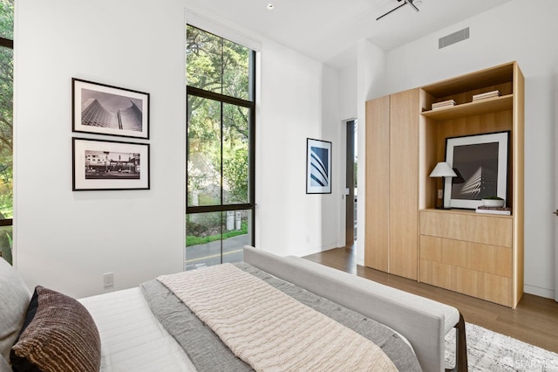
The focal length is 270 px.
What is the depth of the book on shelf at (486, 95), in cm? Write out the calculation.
Edge pixels: (472, 98), (500, 92)
True size ~ 30.3 cm
Apparent size = sqrt((500 - 472)**2 + (98 - 92)**2) = 29 px
Distance = focal length * true size / apparent size = 270 * 30.3 / 29 = 282.1 cm
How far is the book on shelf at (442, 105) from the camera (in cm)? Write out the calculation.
Edge pixels: (431, 106), (455, 102)
True size ~ 28.5 cm
Apparent size = sqrt((455 - 431)**2 + (106 - 102)**2) = 24 px
Distance = focal length * true size / apparent size = 270 * 28.5 / 24 = 320.6 cm
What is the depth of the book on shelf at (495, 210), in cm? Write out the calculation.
Edge pixels: (475, 210), (511, 211)
True size ~ 37.3 cm
Apparent size = sqrt((511 - 475)**2 + (211 - 210)**2) = 36 px
Distance = focal length * true size / apparent size = 270 * 37.3 / 36 = 279.8 cm
